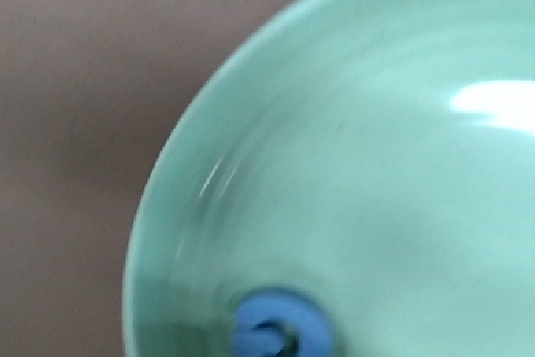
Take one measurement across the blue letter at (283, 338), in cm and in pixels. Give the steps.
True size ≈ 3.1 cm
Opposite edges: (233, 331), (333, 345)
Size in pixels = √((333 − 233)² + (345 − 331)²) = 101 px
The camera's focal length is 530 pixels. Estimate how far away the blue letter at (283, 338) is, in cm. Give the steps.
Distance from the camera = focal length × true size / size in pixels = 530 × 3.1 / 101 = 16.3 cm
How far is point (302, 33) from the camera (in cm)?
13.5
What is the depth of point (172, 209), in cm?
15.2
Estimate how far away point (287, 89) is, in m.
0.145
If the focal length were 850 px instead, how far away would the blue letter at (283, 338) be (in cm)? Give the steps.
Distance from the camera = focal length × true size / size in pixels = 850 × 3.1 / 101 = 26.1 cm
